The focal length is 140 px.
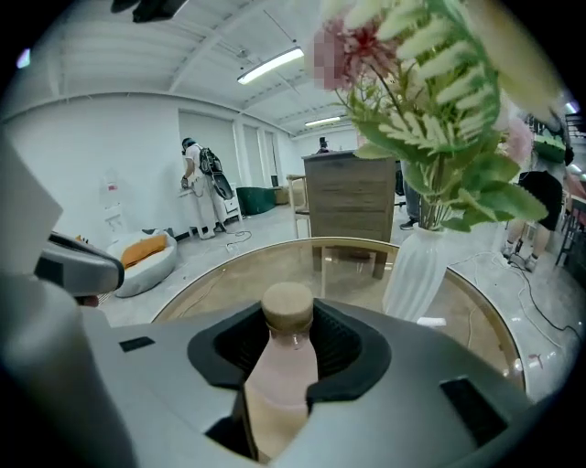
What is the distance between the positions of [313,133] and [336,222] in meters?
4.869

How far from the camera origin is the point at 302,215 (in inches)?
36.43

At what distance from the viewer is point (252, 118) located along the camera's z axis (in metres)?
3.182

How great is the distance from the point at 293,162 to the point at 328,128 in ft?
5.702

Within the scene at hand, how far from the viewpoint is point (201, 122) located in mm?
2152

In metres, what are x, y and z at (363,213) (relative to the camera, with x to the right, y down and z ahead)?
(0.373, -0.088, 0.656)

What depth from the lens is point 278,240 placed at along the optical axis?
1.535 m

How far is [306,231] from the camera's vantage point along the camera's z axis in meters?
1.688

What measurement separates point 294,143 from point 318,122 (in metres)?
1.319

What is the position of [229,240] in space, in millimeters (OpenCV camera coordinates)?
(-816, 138, 1720)

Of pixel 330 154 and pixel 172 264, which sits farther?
pixel 172 264

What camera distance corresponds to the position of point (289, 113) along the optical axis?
3494mm

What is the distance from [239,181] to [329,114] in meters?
3.490

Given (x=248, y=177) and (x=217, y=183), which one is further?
(x=248, y=177)

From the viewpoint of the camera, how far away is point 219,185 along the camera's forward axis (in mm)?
1777

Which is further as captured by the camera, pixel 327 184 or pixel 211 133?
pixel 211 133

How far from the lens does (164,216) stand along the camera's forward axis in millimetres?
1771
